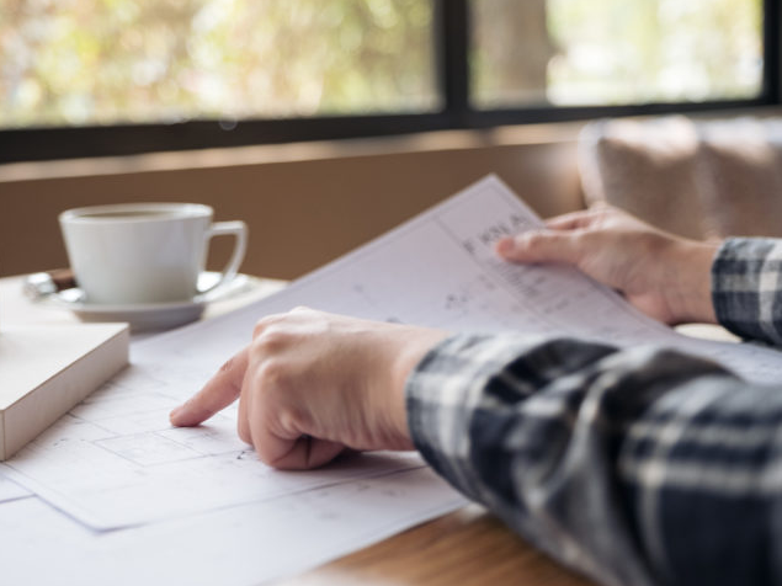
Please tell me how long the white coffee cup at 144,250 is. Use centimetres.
That's around 11.9 centimetres.
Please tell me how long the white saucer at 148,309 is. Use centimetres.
That's around 13.3 centimetres.
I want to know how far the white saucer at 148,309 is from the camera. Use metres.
That's 0.930 metres.
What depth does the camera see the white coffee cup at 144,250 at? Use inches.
Somewhere near 37.5 inches.
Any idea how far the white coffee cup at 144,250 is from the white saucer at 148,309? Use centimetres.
It's about 4.6 centimetres.
